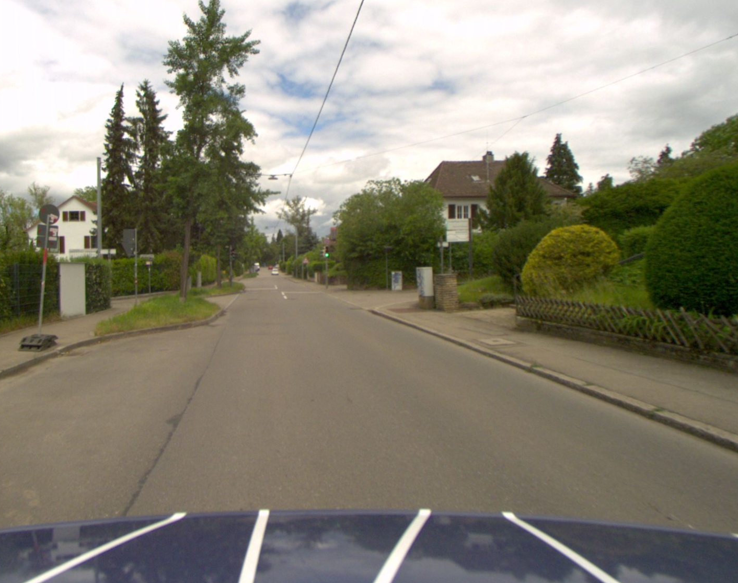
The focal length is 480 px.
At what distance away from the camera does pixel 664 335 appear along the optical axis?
323 inches

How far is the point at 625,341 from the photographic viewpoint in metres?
9.00

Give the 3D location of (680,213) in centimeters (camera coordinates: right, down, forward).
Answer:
(467, -125, 873)

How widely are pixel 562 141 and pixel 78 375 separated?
6168 centimetres

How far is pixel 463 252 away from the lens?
30.0m

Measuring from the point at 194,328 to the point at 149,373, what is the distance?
5346 mm

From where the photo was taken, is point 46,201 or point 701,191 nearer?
point 701,191

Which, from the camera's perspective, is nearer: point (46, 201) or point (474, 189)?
point (474, 189)

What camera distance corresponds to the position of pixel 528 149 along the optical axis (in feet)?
108

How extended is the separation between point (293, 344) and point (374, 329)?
3.29m

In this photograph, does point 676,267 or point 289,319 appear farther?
point 289,319

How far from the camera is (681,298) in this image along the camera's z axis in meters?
8.60

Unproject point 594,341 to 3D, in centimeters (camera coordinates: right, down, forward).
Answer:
(377, 85, 957)

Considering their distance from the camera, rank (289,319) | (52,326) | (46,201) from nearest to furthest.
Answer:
1. (52,326)
2. (289,319)
3. (46,201)

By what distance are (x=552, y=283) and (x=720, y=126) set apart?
4545 centimetres

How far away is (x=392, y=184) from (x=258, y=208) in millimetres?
10240

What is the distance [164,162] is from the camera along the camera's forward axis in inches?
574

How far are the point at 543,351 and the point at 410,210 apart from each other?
23917 millimetres

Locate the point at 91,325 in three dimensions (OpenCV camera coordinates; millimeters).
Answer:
(-8127, 1018, 12480)

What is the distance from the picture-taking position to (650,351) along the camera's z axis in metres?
8.35

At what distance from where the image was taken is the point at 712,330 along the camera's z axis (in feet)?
24.4

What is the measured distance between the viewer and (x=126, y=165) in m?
29.9

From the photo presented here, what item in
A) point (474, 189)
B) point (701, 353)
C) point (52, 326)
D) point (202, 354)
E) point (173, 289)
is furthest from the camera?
point (474, 189)
